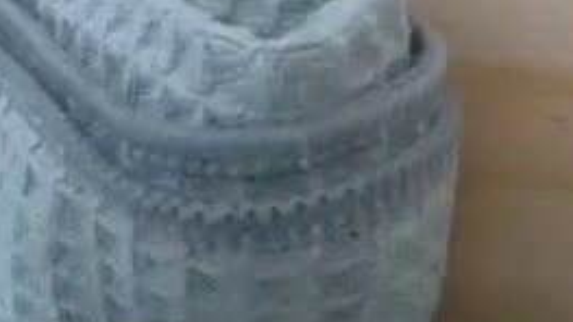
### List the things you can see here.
A folded waffle-textured cloth, a wooden surface

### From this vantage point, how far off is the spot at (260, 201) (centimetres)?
8.8 cm.

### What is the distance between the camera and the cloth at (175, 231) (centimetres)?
9.2 cm.

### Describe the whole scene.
A pale grey-blue cloth with a waffle texture is folded or rolled up and fills most of the view. Its thick stitched edge curves around the front. A light brown wooden surface shows on the right, and the picture is rather blurry.

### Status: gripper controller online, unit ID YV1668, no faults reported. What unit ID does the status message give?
YV1668

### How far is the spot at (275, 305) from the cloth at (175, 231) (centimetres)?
1.6 cm.

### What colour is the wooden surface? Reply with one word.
Brown

